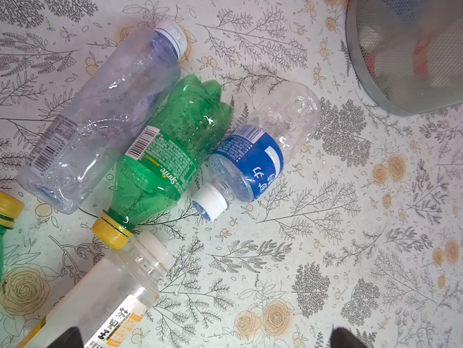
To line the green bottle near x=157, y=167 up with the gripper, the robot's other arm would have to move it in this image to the right.
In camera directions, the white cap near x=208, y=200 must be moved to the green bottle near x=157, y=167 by 4.0cm to the left, 2.5cm up and 3.1cm back.
